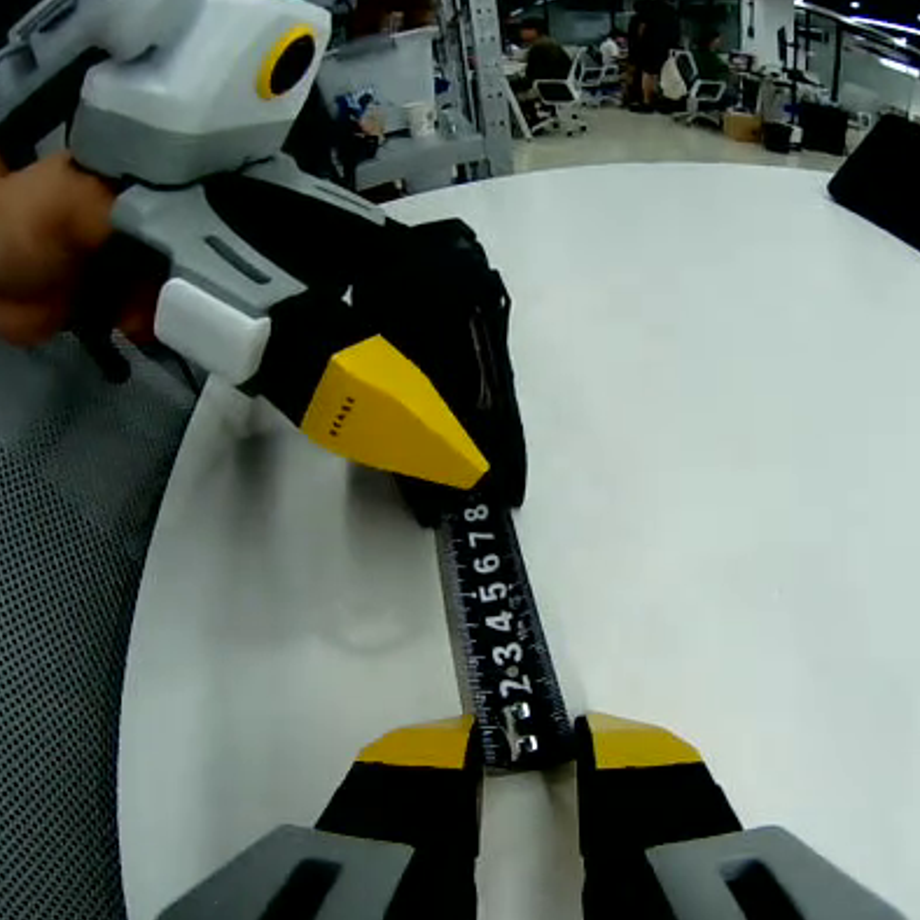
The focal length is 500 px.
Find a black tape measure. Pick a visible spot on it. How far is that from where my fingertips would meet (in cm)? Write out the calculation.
Where the fingertips would meet: at (529, 711), depth ≈ 12.5 cm
Black tape measure: at (507, 675), depth ≈ 12.2 cm
Ahead = object depth - fingertip depth = 12.2 - 12.5 = -0.3 cm
Right of the fingertips ≈ -0.6 cm
Down from the fingertips ≈ -1.2 cm
Distance = sqrt(ahead^2 + right^2 + down^2) = sqrt((-0.3)^2 + (-0.6)^2 + (-1.2)^2) = 1.4 cm
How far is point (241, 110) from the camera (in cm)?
10.4
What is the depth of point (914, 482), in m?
0.157
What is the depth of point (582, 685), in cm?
13.0
